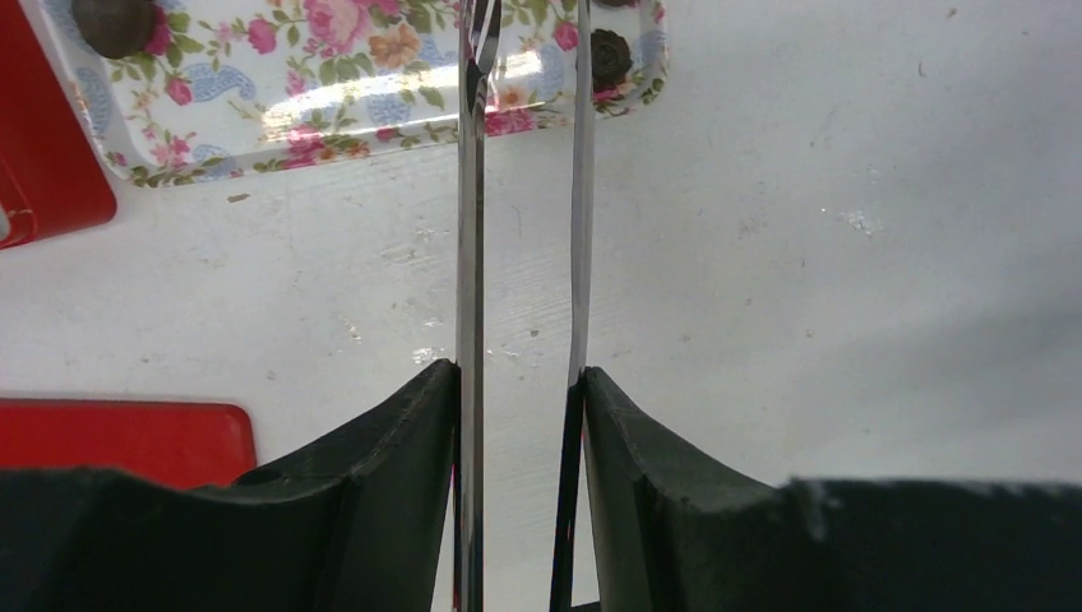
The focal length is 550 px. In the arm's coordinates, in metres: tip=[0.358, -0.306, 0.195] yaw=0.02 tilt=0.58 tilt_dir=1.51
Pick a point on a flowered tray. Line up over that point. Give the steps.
Flowered tray: at (272, 86)
Spot straight below the gripper: (517, 248)
Gap right in the picture ≈ -0.127 m
Gap up in the picture ≈ 0.088 m
Picture right, in the arm's axes = (cos(yaw), sin(yaw)) = (cos(0.02), sin(0.02)) = (1.000, 0.020)
Picture up, in the arm's axes = (-sin(yaw), cos(yaw)) = (-0.020, 1.000)
Move = gap right × picture right + gap up × picture up = -0.127 × (1.000, 0.020) + 0.088 × (-0.020, 1.000) = (-0.129, 0.085) m
Goal = tip + move = (0.358, -0.306) + (-0.129, 0.085) = (0.229, -0.221) m
Distance to move = √((-0.129)² + 0.085²) = 0.154 m
Lined up already (within 0.02 m)? 0.154 ≥ 0.02, so no
